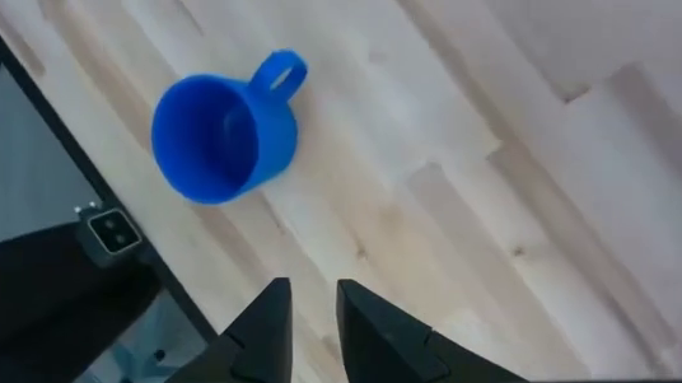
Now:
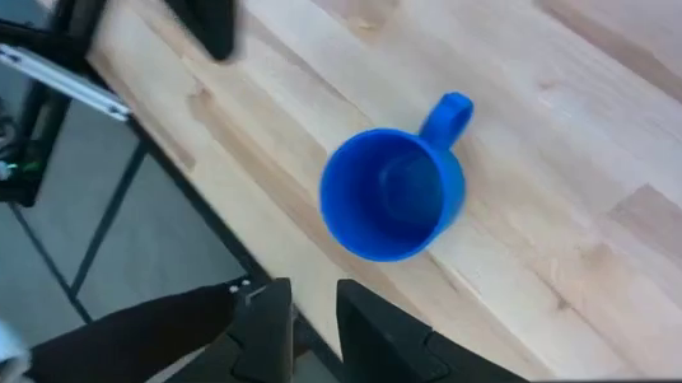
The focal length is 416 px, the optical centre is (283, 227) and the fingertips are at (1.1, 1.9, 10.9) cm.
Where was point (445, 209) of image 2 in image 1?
[258, 161]
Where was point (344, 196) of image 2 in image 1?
[175, 137]
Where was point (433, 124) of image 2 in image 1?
[260, 78]
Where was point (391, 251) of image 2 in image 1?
[217, 195]
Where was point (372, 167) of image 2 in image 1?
[204, 111]
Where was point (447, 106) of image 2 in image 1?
[274, 64]
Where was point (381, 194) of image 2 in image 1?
[215, 138]
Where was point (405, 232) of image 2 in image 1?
[233, 178]
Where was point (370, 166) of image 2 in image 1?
[203, 109]
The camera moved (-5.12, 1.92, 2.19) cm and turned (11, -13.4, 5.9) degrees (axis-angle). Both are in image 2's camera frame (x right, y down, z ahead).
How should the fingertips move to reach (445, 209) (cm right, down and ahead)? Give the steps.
In image 1: (258, 161)
Lens distortion: small
Without the rotation = (258, 161) rotated by (-11, 13.4, -5.9) degrees = (353, 239)
Parallax in x = 353 - 445 = -92 px
Pixels from centre = 353 - 283 = 70 px
Depth = (focal length * move right - pixels from centre * move ahead) / parallax = (416 * (-5.12) - 70 * 2.19) / (-92) = (-2129.92 - 153.3) / (-92) = -2283.22 / (-92) = 24.8 cm
Right of the camera = (x - centre x) * depth / focal length = (445 - 283) * 24.8 / 416 = 9.7 cm
Down from the camera = (y - centre y) * depth / focal length = (209 - 227) * 24.8 / 416 = -1.1 cm
Offset = (right, down, depth) - fingertips = (9.7, -1.1, 24.8) - (1.1, 1.9, 10.9) = (8.6, -3.0, 13.9) cm
Would the fingertips close on that exact spot? no
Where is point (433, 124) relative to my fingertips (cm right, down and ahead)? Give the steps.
In image 1: (260, 78)
Lens distortion: small
Without the rotation = (260, 78) rotated by (-11, 13.4, -5.9) degrees = (346, 160)
Parallax in x = 346 - 433 = -87 px
Pixels from centre = 346 - 283 = 63 px
Depth = (focal length * move right - pixels from centre * move ahead) / parallax = (416 * (-5.12) - 63 * 2.19) / (-87) = (-2129.92 - 137.97) / (-87) = -2267.89 / (-87) = 26.1 cm
Right of the camera = (x - centre x) * depth / focal length = (433 - 283) * 26.1 / 416 = 9.4 cm
Down from the camera = (y - centre y) * depth / focal length = (124 - 227) * 26.1 / 416 = -6.5 cm
Offset = (right, down, depth) - fingertips = (9.4, -6.5, 26.1) - (1.1, 1.9, 10.9) = (8.3, -8.4, 15.2) cm
Would the fingertips close on that exact spot? no
